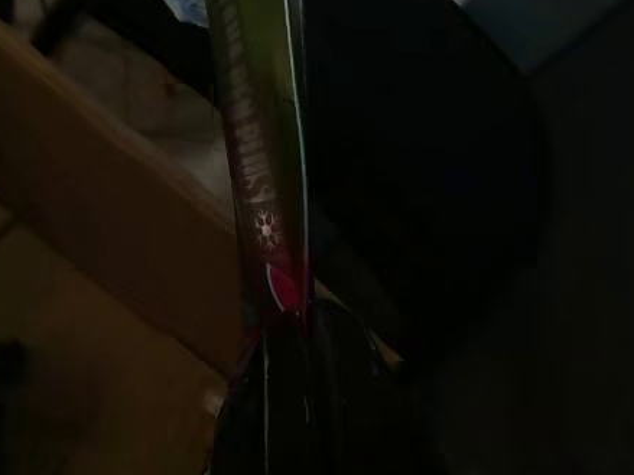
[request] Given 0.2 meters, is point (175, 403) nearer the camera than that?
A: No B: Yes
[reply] A
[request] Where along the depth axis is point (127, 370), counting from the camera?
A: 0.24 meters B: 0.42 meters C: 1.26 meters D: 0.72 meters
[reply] B
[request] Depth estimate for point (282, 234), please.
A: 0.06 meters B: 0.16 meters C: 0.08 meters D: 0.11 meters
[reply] D
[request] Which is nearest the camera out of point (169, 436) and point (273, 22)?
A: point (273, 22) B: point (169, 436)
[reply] A
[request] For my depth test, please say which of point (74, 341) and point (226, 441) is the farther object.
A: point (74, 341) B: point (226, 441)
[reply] A
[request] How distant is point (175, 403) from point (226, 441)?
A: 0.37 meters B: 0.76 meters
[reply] A
